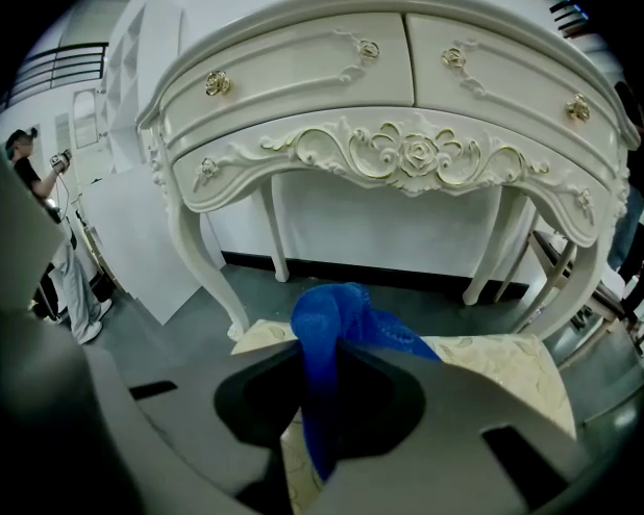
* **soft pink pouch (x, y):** not visible
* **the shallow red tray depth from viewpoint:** shallow red tray not visible
* **blue cloth (x, y):** column 335, row 325
